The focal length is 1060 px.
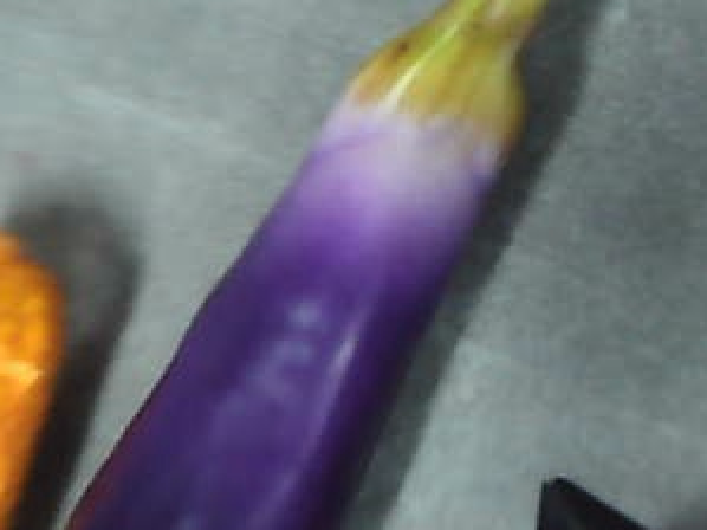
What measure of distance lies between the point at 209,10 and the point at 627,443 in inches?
5.03

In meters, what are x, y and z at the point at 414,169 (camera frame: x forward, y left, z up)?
(0.192, -0.011, 0.017)

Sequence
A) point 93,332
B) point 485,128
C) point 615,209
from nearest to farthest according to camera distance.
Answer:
point 485,128 → point 615,209 → point 93,332

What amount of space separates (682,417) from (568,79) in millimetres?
68

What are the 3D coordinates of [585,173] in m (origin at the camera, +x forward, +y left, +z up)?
(0.214, -0.044, 0.018)

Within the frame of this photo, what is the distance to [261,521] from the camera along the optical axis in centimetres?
19.3

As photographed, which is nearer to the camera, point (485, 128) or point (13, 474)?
point (485, 128)

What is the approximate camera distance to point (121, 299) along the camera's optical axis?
24.4 centimetres

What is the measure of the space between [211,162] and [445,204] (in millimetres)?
67

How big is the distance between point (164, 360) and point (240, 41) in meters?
0.074

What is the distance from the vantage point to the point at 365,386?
196 mm

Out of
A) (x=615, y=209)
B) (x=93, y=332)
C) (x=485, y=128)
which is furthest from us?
(x=93, y=332)

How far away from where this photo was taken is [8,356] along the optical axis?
0.218m

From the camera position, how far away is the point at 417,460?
22.3 centimetres

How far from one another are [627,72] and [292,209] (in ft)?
0.228

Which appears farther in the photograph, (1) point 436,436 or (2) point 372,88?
(1) point 436,436

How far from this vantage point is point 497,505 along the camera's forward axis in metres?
0.217

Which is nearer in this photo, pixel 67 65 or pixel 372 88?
pixel 372 88

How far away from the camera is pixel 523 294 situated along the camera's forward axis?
0.217 metres

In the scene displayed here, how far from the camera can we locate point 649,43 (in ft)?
0.690

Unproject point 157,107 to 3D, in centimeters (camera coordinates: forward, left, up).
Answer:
(24.3, 4.5, 3.6)

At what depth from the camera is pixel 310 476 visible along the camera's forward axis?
0.637 ft
